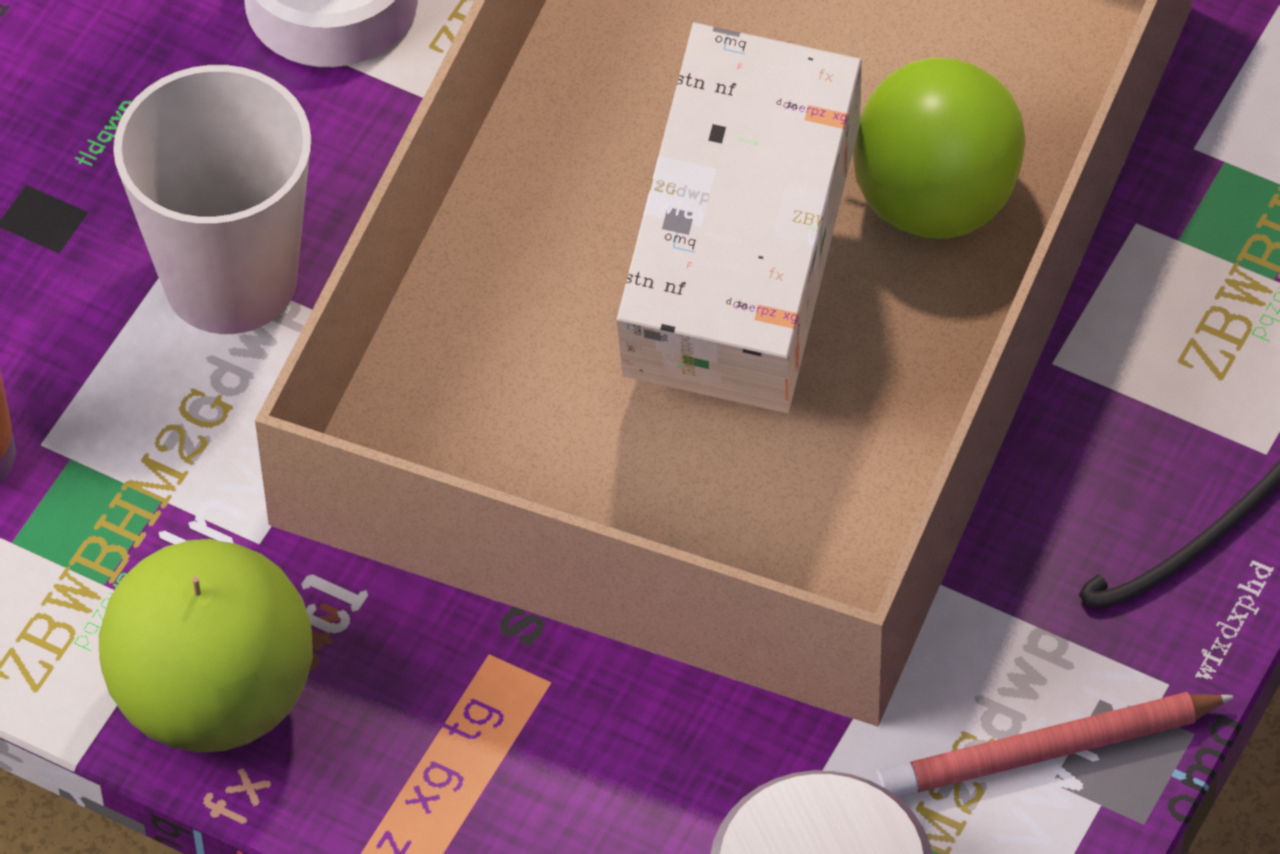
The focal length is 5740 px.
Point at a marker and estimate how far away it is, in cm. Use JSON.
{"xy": [1047, 743], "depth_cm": 221.8}
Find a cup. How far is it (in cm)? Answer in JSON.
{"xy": [218, 192], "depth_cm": 235.6}
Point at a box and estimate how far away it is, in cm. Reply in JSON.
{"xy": [740, 217], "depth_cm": 224.5}
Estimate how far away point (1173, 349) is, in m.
2.33
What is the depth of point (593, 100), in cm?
240.6
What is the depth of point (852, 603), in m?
2.27
